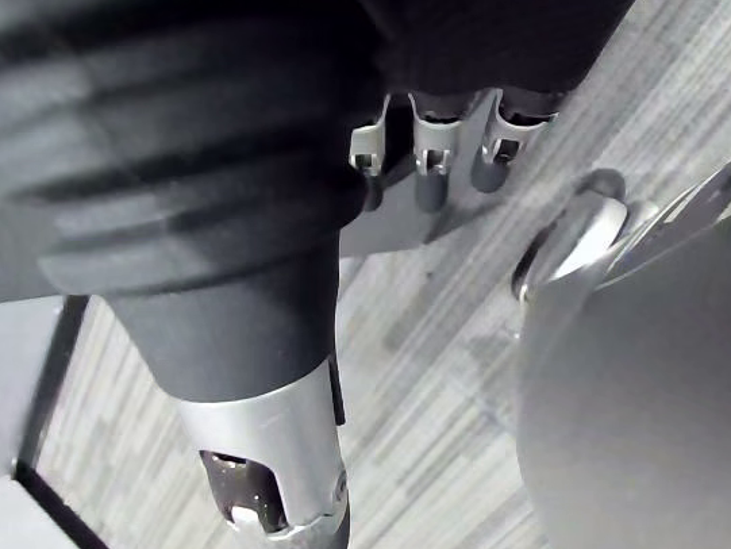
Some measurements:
> The surface at column 611, row 514 from the surface at column 447, row 68, distance? (Unit: m) Roughly is fine.
0.14 meters.
> What is the distance between the camera and the surface at column 464, row 303? (Unit: m) Roughly is fine.
0.60 meters.
> If I'm looking through this camera, how far away is the surface at column 447, row 68? (Unit: m) Roughly is fine.
0.07 meters.
> From where the camera stands, is the surface at column 670, row 525 or the surface at column 538, row 542 closer?
The surface at column 670, row 525.
> Give the depth of the surface at column 611, row 514 relative to the camera. (Unit: m) Roughly is fine.
0.13 meters.
